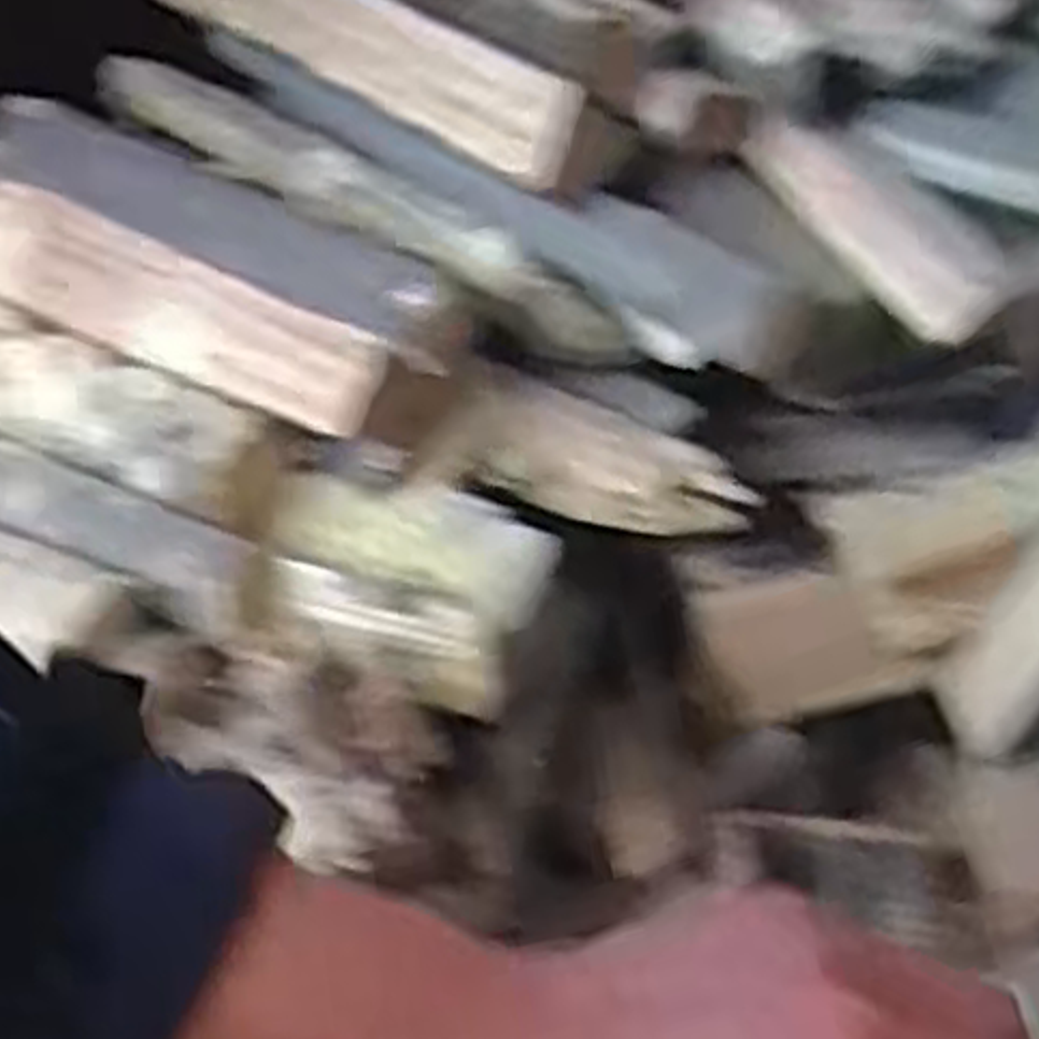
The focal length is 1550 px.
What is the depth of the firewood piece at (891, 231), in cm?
59.7
